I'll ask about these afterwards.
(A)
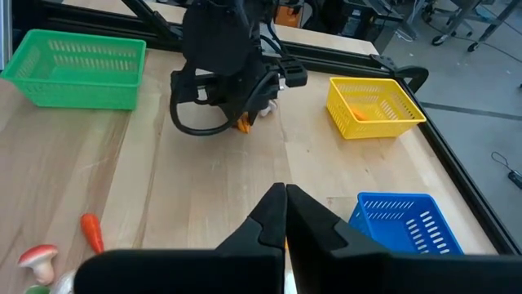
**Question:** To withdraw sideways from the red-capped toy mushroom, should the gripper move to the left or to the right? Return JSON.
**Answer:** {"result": "right"}

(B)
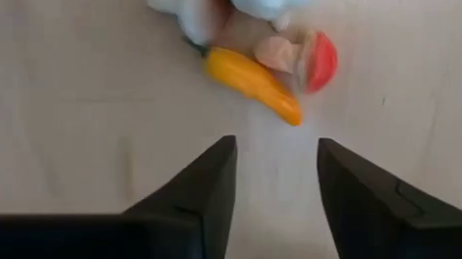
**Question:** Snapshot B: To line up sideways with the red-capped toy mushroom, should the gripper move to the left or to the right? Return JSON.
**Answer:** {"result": "right"}

